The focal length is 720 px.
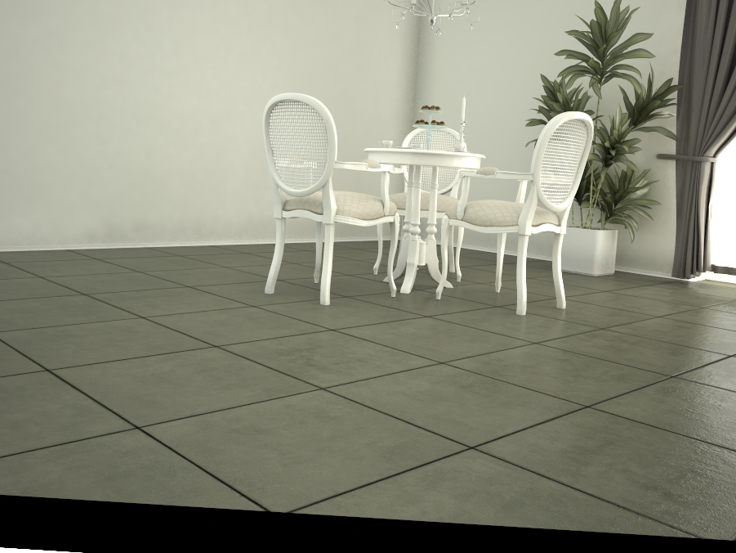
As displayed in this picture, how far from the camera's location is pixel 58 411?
6.36ft

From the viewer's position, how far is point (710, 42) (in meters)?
5.16

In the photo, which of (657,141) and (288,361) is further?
(657,141)

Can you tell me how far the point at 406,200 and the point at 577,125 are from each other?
45.7 inches

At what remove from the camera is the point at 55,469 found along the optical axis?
1594 millimetres

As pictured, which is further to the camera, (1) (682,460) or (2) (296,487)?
(1) (682,460)

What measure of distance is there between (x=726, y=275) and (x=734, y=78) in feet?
5.09

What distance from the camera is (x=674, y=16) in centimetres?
556

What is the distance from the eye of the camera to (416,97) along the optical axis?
7.53m

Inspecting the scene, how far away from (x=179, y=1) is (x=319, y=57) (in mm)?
1489

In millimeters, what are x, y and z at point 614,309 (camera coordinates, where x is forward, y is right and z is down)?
(4108, 1389, 184)

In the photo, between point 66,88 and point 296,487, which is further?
point 66,88

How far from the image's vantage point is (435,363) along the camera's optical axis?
2.68 m

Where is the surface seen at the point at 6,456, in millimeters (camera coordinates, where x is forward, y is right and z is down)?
(1644, -813, 401)

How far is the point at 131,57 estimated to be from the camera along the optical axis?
5.34m

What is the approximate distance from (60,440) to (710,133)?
4859 millimetres

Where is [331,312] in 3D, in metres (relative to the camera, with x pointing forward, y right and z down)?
(3.52, -0.18, 0.17)

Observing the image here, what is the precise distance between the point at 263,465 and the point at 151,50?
15.0ft

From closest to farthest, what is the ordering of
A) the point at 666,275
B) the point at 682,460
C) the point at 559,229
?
the point at 682,460, the point at 559,229, the point at 666,275

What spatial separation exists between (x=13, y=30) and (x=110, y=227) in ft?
5.04

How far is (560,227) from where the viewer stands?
3.95 m

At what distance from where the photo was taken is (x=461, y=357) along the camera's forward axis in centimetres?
279

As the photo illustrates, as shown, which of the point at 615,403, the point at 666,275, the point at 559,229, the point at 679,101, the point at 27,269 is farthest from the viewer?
the point at 666,275
